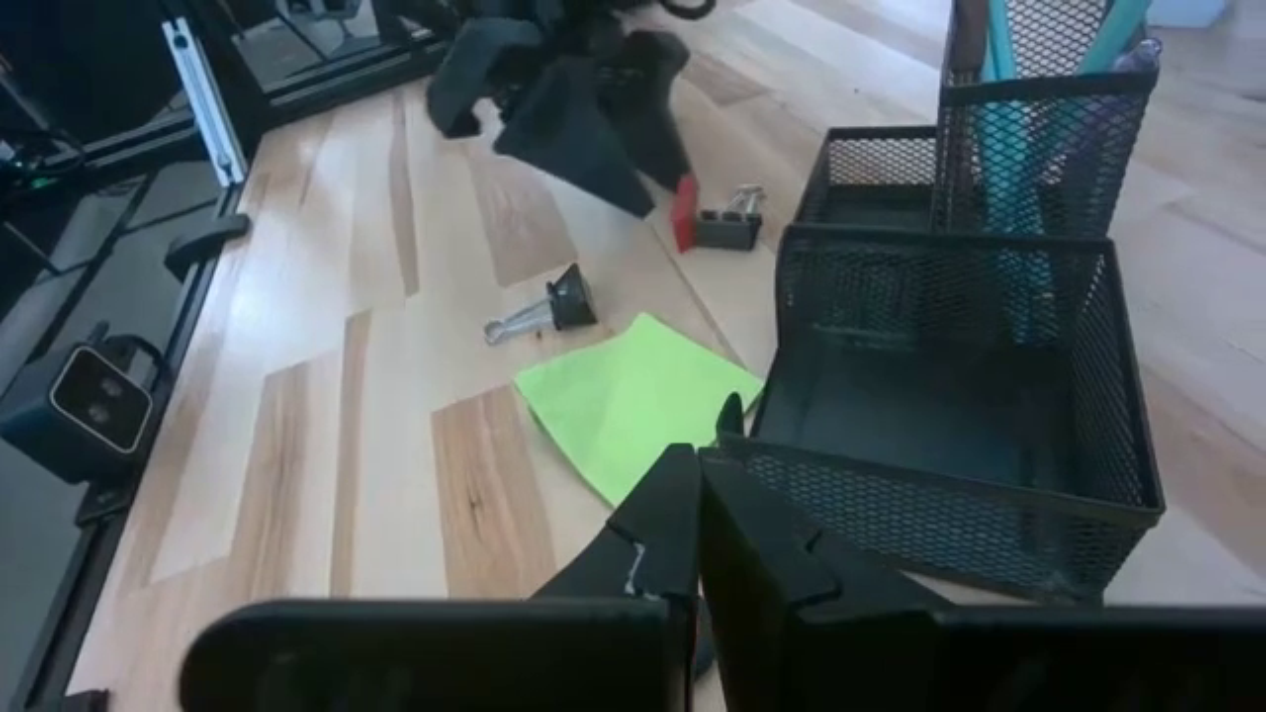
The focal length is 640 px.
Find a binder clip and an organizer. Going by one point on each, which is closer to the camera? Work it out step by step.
Binder clip: at (726, 228), depth ≈ 32.6 cm
Organizer: at (946, 436), depth ≈ 22.1 cm
Depths: 22.1 < 32.6
Closer to the camera: organizer
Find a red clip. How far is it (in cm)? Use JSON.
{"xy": [687, 186], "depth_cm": 35.3}
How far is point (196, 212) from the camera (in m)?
0.520
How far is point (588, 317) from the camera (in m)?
0.307
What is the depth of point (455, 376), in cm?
30.3
